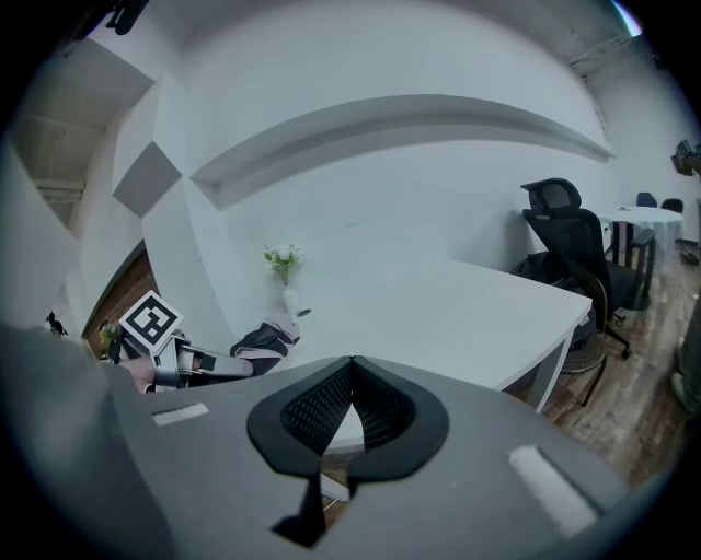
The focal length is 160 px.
Input: What is the depth value of the point at x=393, y=158?
A: 348 millimetres
B: 622 millimetres
Output: B
Input: Which has more distance from the camera: the point at x=249, y=308 or the point at x=386, y=333?
A: the point at x=249, y=308
B: the point at x=386, y=333
Output: A
Input: How far apart are the point at x=386, y=333 and the point at x=393, y=233 in real space, point to point?
A: 464 millimetres
B: 226 millimetres
Output: A
Input: depth of the point at x=447, y=170
A: 632 millimetres
B: 994 millimetres
Output: A
